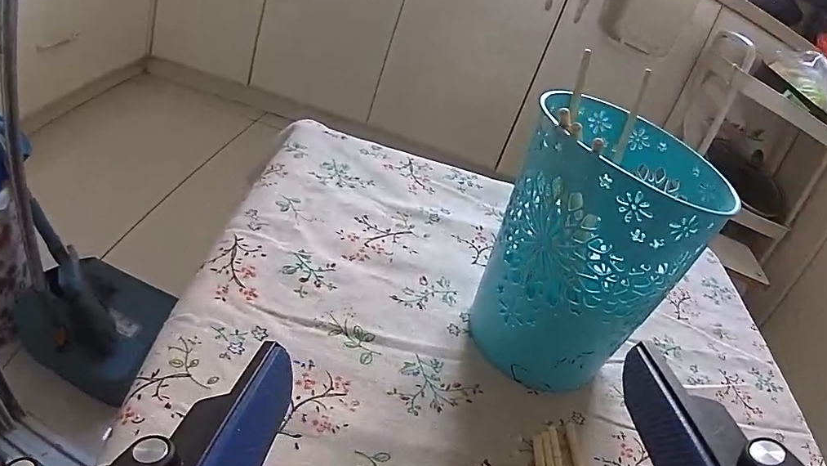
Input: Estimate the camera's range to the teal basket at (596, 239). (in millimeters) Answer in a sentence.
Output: Along the camera's viewing axis, the teal basket at (596, 239) is 245 millimeters out.
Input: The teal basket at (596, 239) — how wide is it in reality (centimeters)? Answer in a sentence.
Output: To grasp the teal basket at (596, 239), the gripper must open about 10.7 centimeters.
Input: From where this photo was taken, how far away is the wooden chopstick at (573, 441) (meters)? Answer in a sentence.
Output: In this image, the depth of the wooden chopstick at (573, 441) is roughly 0.278 meters.
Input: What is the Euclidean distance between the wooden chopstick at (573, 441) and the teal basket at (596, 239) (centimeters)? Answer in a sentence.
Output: The direct distance between the wooden chopstick at (573, 441) and the teal basket at (596, 239) works out to 13.0 centimeters.
